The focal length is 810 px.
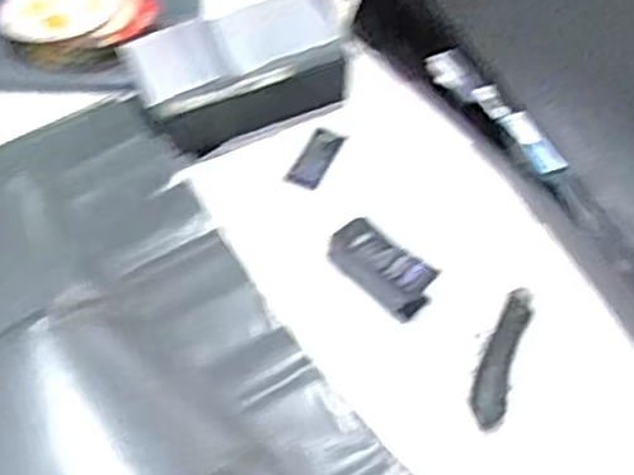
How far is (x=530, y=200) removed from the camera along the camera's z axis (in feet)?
2.61

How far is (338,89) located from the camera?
0.85 meters

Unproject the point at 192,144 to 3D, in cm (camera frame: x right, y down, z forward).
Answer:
(-12.4, -9.3, 80.4)

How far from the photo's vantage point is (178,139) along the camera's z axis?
0.80 metres

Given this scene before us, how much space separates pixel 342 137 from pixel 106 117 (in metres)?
0.24

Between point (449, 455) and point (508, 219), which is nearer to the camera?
point (449, 455)

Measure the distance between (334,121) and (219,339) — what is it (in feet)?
1.01

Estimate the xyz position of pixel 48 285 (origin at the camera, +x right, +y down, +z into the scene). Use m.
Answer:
(-0.203, 0.036, 0.609)

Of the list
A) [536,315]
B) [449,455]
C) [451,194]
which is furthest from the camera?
[451,194]

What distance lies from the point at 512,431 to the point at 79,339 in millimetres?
354

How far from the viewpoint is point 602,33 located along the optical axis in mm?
936

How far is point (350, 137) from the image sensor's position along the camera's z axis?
844 mm

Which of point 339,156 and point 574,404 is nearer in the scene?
point 574,404

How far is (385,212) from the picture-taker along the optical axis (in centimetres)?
79.2

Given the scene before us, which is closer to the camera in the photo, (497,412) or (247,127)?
(497,412)

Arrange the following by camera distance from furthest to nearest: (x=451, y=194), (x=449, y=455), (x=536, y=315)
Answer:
(x=451, y=194), (x=536, y=315), (x=449, y=455)

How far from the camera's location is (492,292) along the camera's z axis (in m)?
0.74

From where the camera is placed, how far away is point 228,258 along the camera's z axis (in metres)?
0.72

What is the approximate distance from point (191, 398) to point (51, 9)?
0.53 m

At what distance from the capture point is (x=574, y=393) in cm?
68.8

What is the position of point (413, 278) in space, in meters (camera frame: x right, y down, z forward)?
(0.084, 0.036, 0.704)

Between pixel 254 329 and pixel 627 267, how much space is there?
0.33 meters
